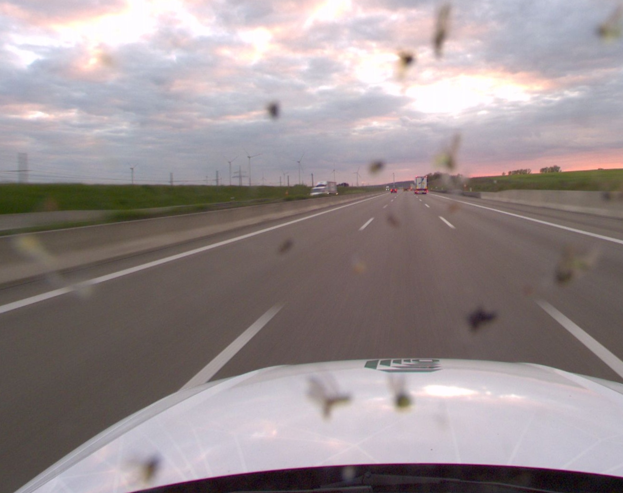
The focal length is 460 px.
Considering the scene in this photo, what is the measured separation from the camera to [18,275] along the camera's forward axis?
874cm

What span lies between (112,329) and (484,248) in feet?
25.8

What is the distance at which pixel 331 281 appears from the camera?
24.9 feet

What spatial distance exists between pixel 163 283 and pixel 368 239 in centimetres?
636

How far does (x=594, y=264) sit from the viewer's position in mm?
7855

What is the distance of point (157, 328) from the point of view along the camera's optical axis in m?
5.53

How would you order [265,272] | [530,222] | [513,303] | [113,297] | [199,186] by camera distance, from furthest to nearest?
[199,186] → [530,222] → [265,272] → [113,297] → [513,303]

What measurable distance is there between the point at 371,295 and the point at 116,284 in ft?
13.7

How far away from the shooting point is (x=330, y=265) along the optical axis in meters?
8.98

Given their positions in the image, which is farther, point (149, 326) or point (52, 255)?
point (52, 255)

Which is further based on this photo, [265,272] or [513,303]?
[265,272]

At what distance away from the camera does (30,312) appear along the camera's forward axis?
6527 millimetres

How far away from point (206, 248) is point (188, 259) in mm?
1750

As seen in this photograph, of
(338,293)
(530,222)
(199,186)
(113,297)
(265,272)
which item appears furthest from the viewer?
(199,186)

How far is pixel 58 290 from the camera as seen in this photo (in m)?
7.65

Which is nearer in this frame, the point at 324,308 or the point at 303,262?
the point at 324,308

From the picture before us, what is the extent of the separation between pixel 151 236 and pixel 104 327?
749 centimetres

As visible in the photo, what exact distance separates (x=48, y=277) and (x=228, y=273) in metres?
3.10

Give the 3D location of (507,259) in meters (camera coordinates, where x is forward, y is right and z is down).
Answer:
(8.85, 4.01, 0.28)

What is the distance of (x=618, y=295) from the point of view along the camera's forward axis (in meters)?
5.57

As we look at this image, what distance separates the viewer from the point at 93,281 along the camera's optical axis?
8.55 metres

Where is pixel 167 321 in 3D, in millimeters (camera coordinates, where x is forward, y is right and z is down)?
(5775, -1561, 806)

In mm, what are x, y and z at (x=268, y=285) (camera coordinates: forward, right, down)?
(7411, -590, 556)
